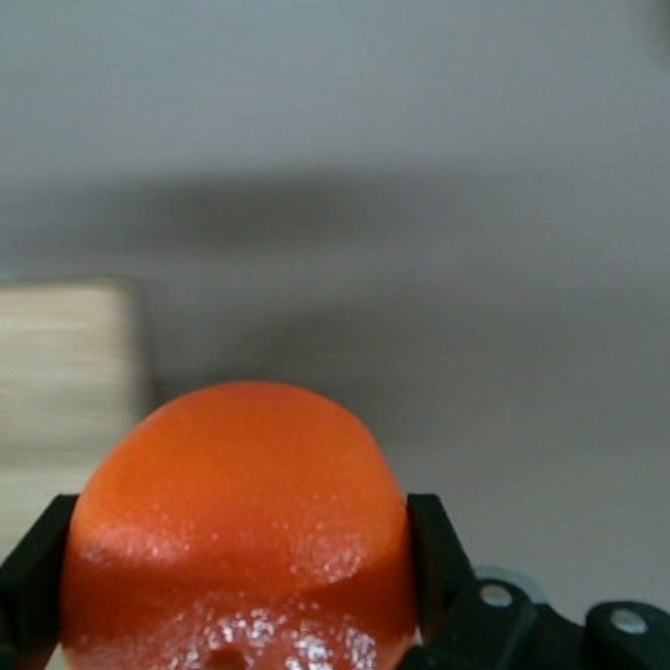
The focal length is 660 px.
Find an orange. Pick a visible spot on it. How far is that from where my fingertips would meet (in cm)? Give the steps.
Where the fingertips would meet: pixel (247, 518), depth ≈ 16.4 cm
Orange: pixel (239, 537), depth ≈ 11.4 cm
Ahead = object depth − fingertip depth = 11.4 − 16.4 = -5.0 cm
Right of the fingertips ≈ 0.2 cm
Down from the fingertips ≈ -1.6 cm
Distance = √(ahead² + right² + down²) = √((-5.0)² + 0.2² + (-1.6)²) = 5.3 cm
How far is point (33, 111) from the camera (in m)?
0.240
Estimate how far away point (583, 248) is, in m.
0.269
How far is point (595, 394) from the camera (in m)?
0.285
